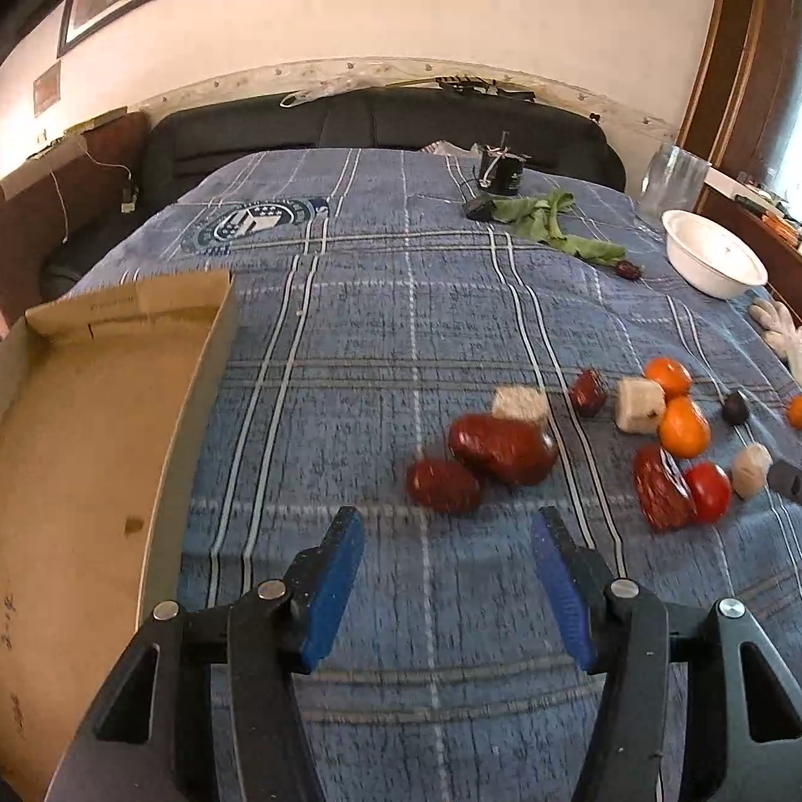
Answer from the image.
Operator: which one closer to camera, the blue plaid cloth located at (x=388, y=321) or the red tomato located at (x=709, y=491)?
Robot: The red tomato.
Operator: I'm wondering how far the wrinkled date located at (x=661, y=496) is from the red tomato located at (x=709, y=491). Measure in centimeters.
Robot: 3.0 cm.
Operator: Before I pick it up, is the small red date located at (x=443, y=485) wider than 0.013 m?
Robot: Yep.
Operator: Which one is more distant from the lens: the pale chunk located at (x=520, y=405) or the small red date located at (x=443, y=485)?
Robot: The pale chunk.
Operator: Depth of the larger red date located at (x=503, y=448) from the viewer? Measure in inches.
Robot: 5.9 in.
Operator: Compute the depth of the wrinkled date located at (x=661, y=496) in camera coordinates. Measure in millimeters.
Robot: 149 mm.
